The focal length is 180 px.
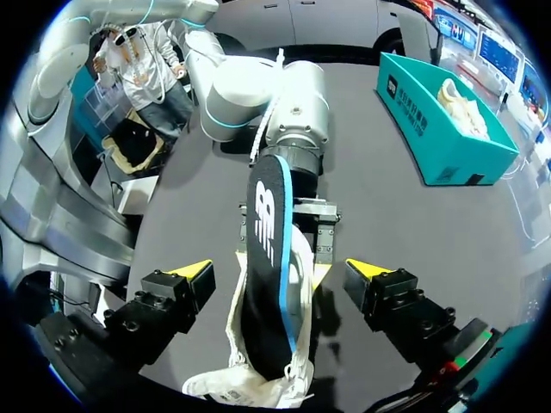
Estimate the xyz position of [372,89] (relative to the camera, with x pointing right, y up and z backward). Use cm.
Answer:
(29.9, 34.6, -45.6)

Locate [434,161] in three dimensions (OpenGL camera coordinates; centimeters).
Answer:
(28.0, 6.6, -23.6)

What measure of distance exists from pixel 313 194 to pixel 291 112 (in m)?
0.120

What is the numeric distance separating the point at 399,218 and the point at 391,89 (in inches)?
13.48

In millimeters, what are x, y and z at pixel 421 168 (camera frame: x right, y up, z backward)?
(286, 60, -282)

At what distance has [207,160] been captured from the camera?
1.307 feet

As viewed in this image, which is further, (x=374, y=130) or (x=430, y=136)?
(x=374, y=130)

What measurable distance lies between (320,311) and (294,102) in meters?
0.299

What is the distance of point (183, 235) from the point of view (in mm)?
309

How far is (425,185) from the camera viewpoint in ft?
0.889

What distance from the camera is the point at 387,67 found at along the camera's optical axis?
32.4 centimetres

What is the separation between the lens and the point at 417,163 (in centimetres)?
29.9

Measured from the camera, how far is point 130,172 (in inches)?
45.58

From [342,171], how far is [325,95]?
14.1cm

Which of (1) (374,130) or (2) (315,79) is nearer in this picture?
(2) (315,79)

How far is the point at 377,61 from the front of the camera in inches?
65.60

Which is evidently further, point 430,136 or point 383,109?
point 383,109

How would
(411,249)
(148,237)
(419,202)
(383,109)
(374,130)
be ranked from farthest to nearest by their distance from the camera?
(383,109)
(374,130)
(148,237)
(419,202)
(411,249)

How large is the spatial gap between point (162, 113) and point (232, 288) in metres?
1.369

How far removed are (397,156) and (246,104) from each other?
0.308 m

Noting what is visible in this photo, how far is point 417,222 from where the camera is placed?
0.796ft

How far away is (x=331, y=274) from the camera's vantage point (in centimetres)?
23.6

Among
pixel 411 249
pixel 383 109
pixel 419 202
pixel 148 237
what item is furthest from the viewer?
pixel 383 109
